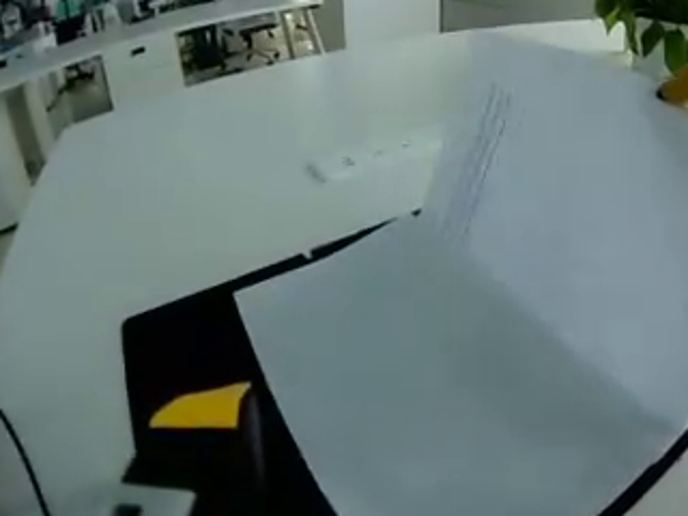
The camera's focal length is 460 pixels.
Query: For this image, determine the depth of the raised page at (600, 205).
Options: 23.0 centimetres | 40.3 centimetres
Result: 23.0 centimetres
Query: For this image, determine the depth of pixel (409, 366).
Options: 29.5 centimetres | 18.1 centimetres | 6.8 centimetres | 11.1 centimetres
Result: 29.5 centimetres
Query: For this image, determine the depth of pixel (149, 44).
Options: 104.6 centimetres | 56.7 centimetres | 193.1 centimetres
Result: 193.1 centimetres
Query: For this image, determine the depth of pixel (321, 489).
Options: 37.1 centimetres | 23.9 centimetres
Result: 23.9 centimetres
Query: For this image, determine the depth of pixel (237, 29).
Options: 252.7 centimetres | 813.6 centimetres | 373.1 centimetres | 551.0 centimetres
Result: 373.1 centimetres
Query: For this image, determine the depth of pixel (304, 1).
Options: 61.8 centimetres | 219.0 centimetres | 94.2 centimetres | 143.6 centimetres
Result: 219.0 centimetres
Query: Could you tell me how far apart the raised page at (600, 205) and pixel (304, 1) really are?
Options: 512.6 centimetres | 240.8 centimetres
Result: 240.8 centimetres
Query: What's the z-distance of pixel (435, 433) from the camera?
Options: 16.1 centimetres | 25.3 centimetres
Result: 25.3 centimetres
